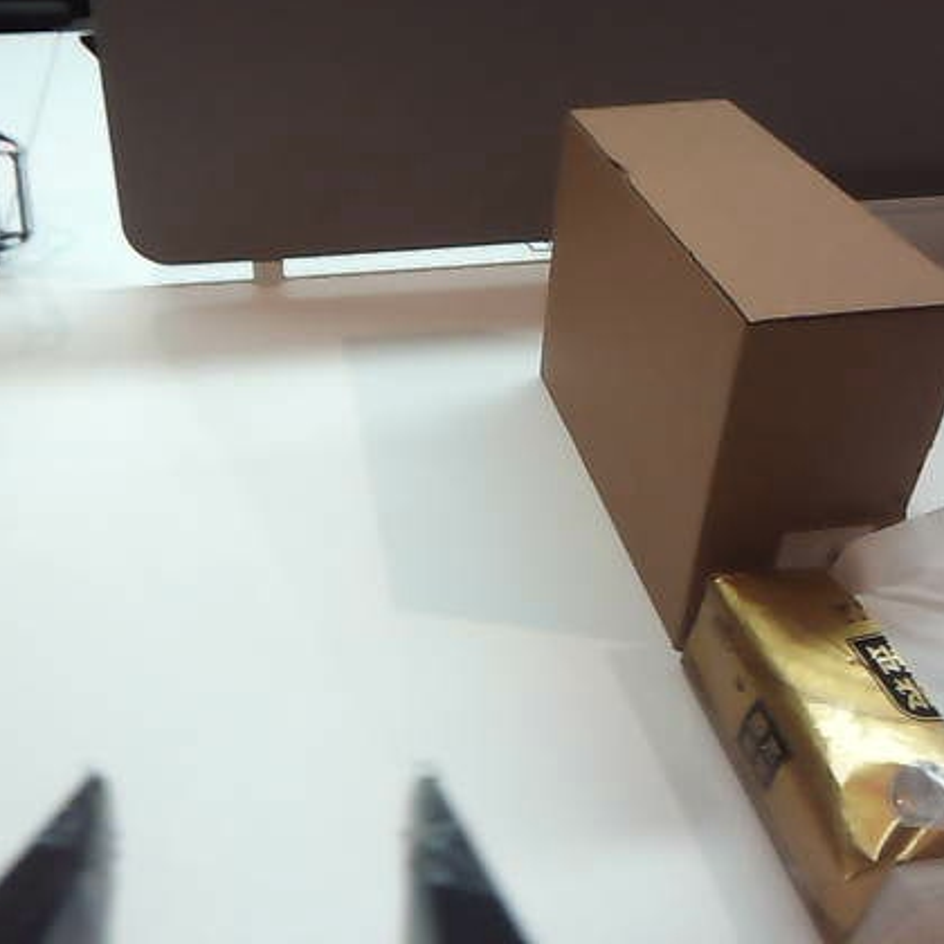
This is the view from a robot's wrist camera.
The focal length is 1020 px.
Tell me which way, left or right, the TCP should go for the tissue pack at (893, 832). right
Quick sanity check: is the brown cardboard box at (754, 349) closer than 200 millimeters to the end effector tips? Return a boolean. false
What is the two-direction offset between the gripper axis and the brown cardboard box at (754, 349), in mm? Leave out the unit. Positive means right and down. [150, 83]
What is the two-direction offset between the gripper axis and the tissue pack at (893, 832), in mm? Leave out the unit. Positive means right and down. [178, 198]
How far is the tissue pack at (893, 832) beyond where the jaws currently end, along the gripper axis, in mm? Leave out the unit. 157
